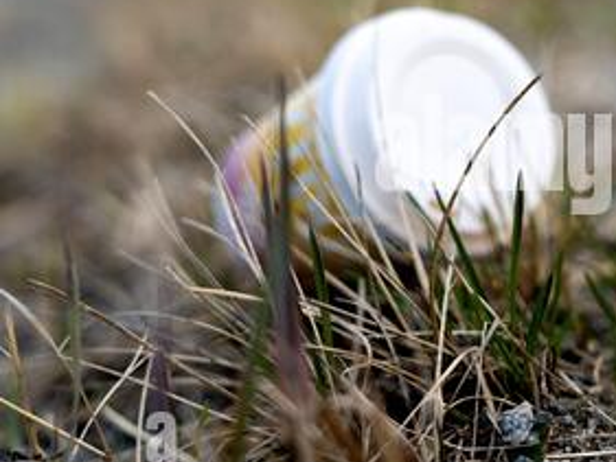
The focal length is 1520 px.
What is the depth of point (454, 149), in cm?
52.9
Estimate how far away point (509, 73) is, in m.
0.551
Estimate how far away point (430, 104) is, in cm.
53.6
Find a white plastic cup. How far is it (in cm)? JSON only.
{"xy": [404, 136], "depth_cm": 52.1}
